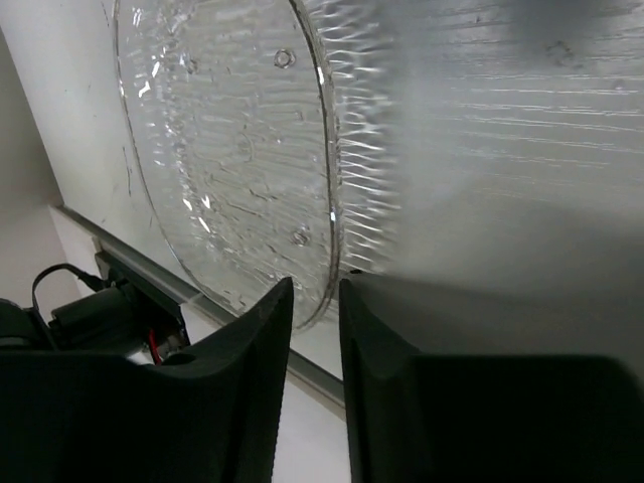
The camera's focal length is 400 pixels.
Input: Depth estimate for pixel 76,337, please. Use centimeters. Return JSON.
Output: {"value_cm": 30.1}
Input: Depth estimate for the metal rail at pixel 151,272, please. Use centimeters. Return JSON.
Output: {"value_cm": 31.2}
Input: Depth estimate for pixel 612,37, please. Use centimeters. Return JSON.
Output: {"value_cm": 7.1}
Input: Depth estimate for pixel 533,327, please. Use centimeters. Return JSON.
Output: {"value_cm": 10.0}
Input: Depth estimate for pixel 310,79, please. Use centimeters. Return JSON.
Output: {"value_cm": 12.7}
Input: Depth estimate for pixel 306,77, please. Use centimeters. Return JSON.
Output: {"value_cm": 12.8}
